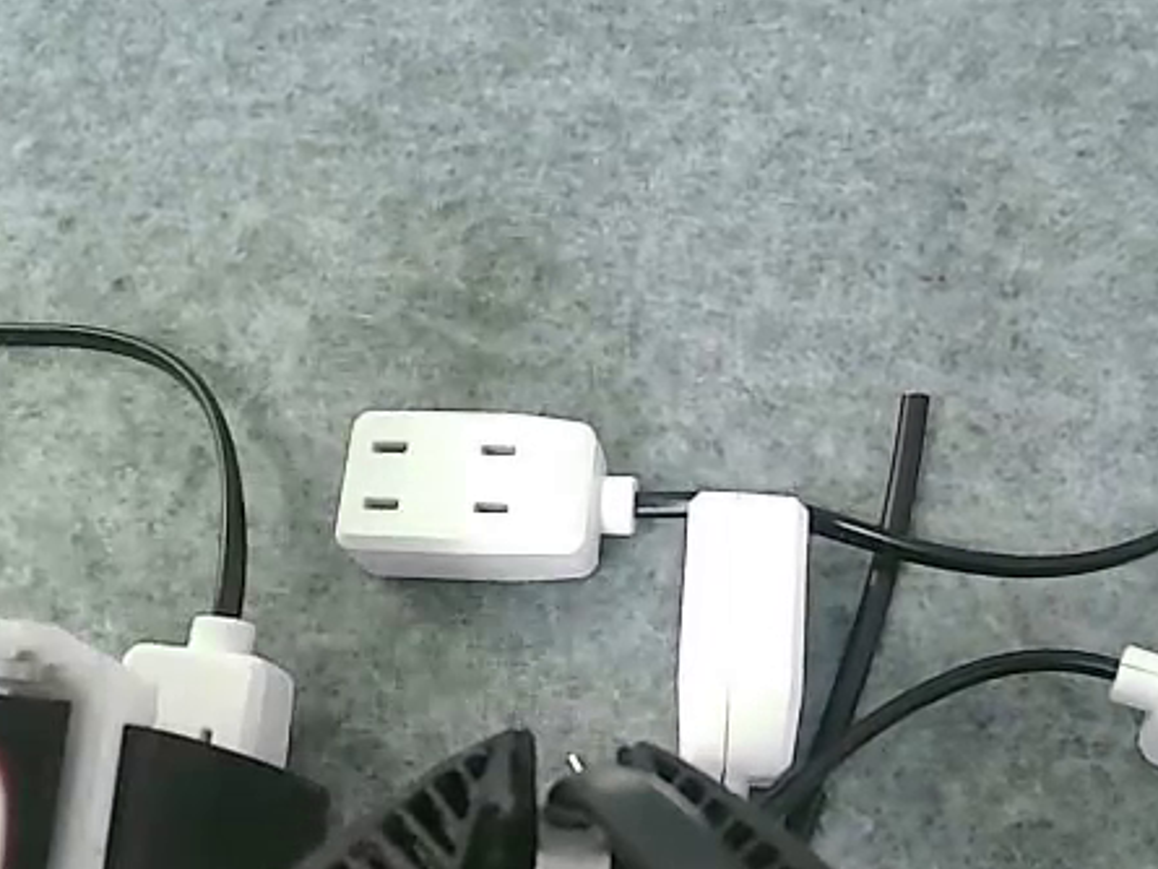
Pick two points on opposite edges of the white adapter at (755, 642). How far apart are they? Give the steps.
Real size ≈ 2.1 cm
Opposite edges: (681, 639), (805, 645)
Size in pixels = sqrt((805 - 681)^2 + (645 - 639)^2) = 124 px
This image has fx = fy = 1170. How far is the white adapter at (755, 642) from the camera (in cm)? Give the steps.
Depth = focal length * real size / size in pixels = 1170 * 2.1 / 124 = 19.8 cm
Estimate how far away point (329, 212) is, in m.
0.273
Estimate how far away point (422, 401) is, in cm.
25.3
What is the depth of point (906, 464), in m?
0.231
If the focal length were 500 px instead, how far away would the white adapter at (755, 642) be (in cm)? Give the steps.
Depth = focal length * real size / size in pixels = 500 * 2.1 / 124 = 8.5 cm
